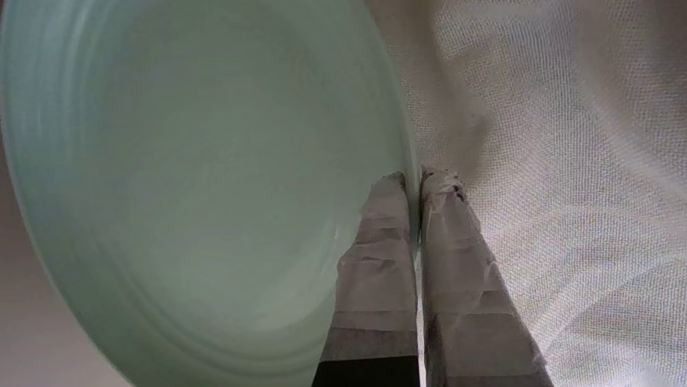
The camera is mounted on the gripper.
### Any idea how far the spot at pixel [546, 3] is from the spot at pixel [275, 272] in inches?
5.8 in

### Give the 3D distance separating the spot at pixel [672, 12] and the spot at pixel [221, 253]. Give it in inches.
7.3 in

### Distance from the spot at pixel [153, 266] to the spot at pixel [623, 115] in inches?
8.1 in

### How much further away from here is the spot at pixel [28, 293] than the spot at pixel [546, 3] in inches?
5.4 in

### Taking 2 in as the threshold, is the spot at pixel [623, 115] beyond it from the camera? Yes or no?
yes

